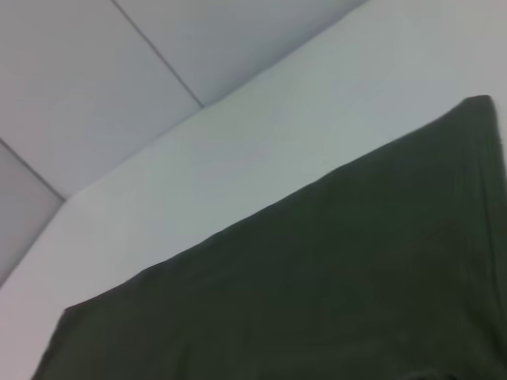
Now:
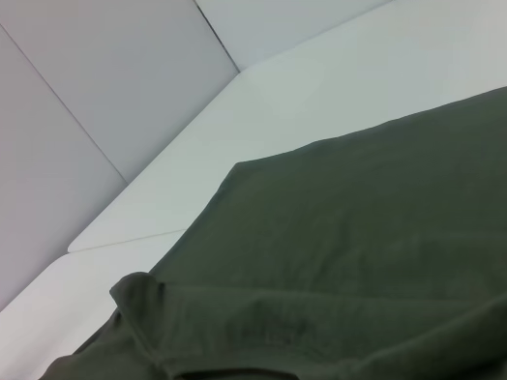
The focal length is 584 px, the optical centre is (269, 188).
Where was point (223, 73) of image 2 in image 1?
[46, 206]
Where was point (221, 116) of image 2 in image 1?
[48, 255]
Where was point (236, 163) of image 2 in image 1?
[65, 309]
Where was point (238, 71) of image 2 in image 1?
[63, 200]
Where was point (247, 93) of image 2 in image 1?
[73, 223]
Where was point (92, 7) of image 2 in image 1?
out of view
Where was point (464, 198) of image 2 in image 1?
[294, 310]
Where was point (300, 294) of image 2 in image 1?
out of view
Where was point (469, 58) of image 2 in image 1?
[277, 157]
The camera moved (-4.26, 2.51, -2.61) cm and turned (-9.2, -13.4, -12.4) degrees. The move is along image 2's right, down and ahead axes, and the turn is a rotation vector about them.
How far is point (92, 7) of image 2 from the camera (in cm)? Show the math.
Match in image 1: out of view, so can't triangulate
Estimated depth ~ 111.3 cm
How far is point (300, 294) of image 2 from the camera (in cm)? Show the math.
Match in image 1: out of view, so can't triangulate
Estimated depth ~ 45.3 cm
